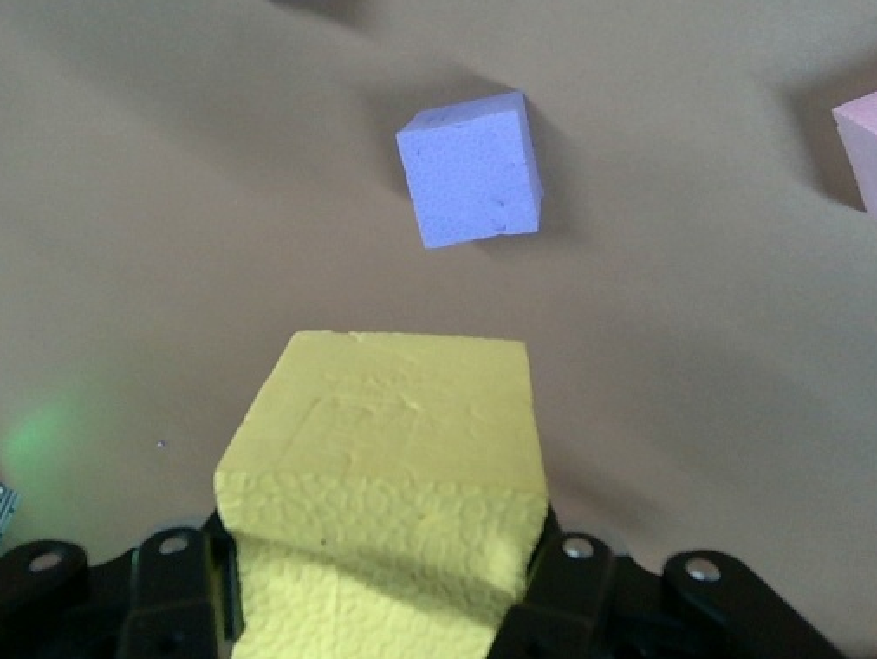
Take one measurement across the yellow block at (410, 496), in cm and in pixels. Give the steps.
Real size ≈ 5.7 cm
Opposite edges: (217, 496), (546, 496)
Apparent size = 546 − 217 = 329 px
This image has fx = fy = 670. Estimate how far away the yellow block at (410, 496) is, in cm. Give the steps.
Distance = focal length × real size ÷ apparent size = 670 × 5.7 ÷ 329 = 11.6 cm
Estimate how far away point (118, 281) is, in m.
0.460
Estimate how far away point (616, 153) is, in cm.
36.5
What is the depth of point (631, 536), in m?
0.462
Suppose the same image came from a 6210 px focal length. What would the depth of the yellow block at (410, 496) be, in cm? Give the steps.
Distance = focal length × real size ÷ apparent size = 6210 × 5.7 ÷ 329 = 107.6 cm
